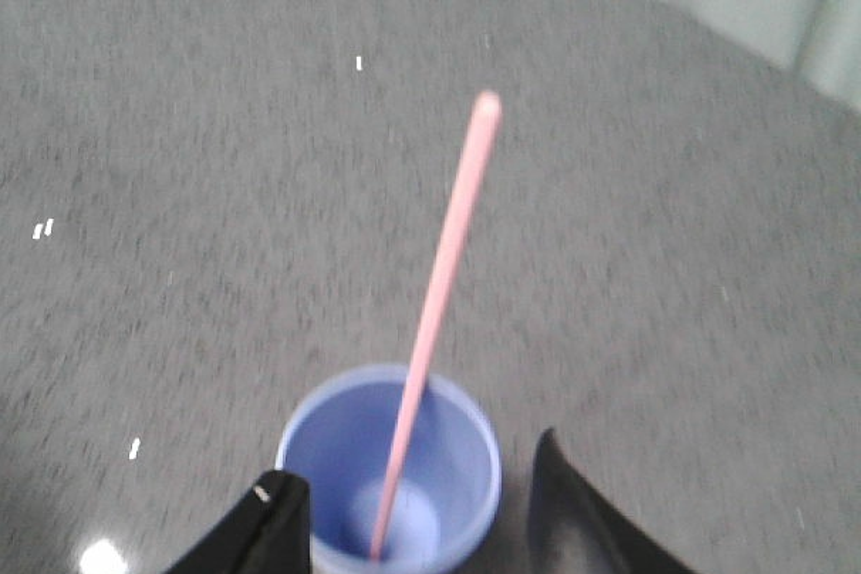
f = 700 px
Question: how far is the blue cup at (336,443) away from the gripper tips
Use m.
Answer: about 0.171 m

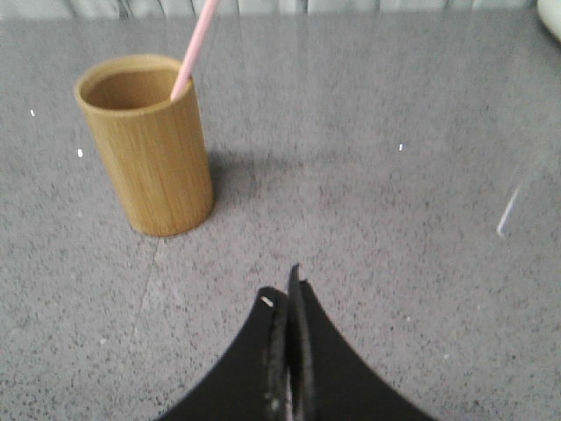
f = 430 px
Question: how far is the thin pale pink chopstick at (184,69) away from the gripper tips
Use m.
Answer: about 0.234 m

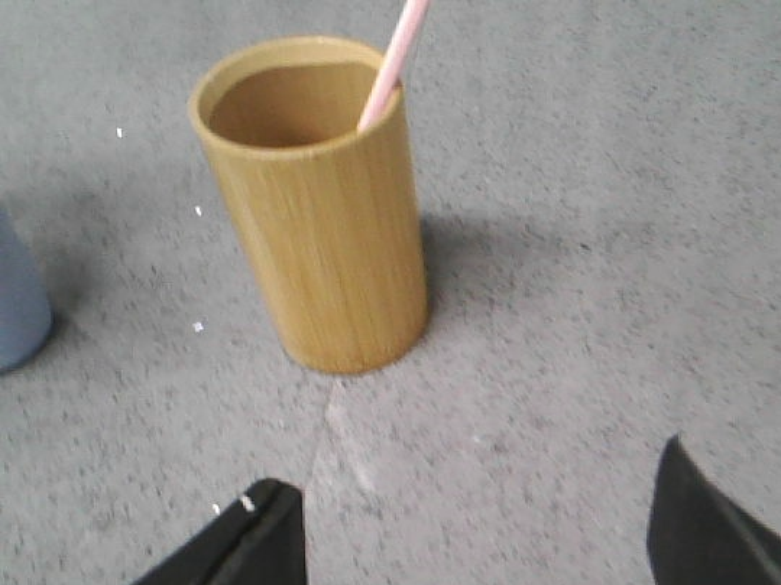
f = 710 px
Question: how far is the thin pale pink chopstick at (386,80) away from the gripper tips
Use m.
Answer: about 0.197 m

